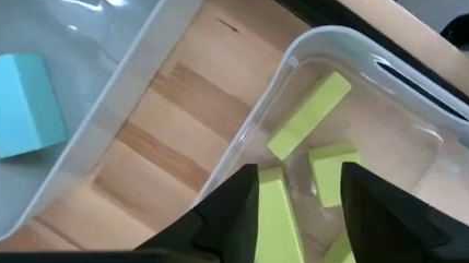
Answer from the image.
Input: If this photo were mirrored horizontally, would the blue block at (9, 76) appear to the right or left of the yellow-green block at (332, 87)?
Output: Right
Input: If this photo were flipped vertically, which side of the yellow-green block at (332, 87) would the blue block at (9, 76) appear on, right or left?
Output: Left
